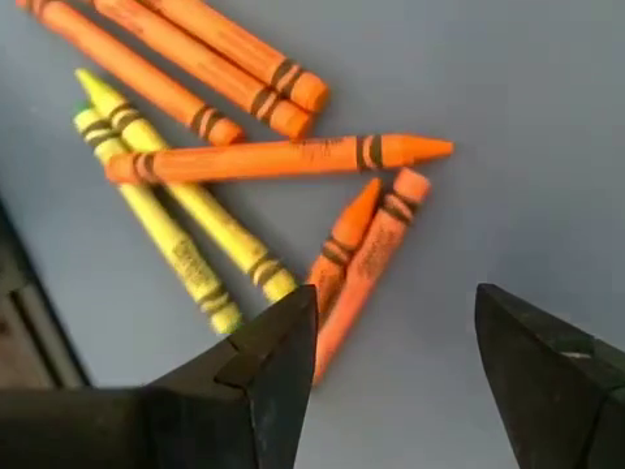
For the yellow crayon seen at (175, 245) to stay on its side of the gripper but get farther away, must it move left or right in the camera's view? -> left
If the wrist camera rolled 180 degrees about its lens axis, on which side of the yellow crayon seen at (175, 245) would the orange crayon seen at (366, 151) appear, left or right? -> left
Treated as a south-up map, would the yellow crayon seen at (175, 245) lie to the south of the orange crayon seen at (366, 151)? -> no
